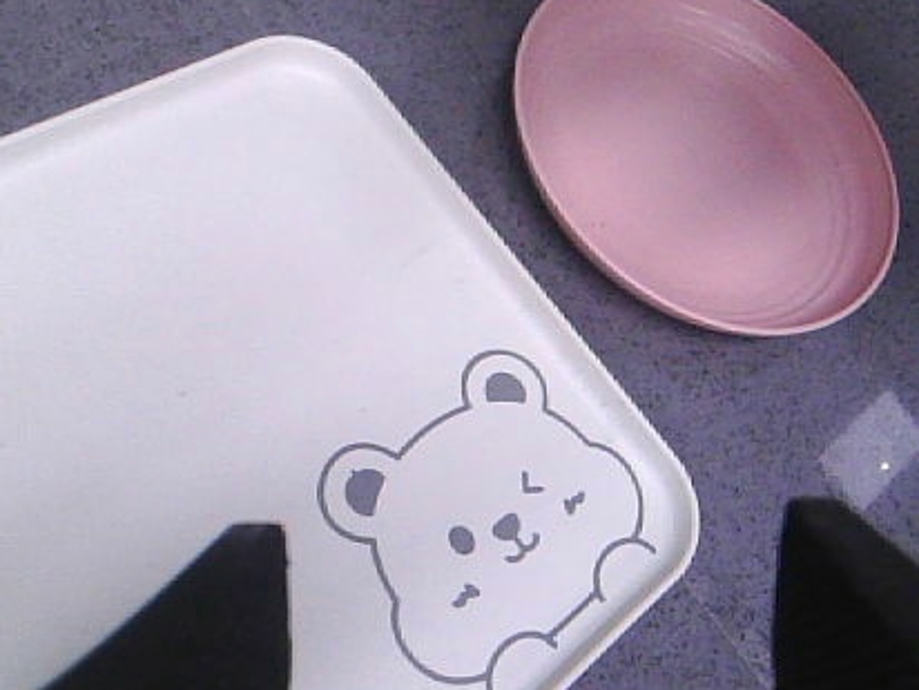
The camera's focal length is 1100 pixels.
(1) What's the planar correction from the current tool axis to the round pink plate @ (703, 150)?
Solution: Right 3.6 inches, down 2.1 inches
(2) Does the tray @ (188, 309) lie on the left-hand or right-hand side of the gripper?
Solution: Left
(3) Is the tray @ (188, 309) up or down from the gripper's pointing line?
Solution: Down
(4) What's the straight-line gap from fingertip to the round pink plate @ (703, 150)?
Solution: 17.0 inches
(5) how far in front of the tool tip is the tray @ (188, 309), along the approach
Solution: 10.5 inches
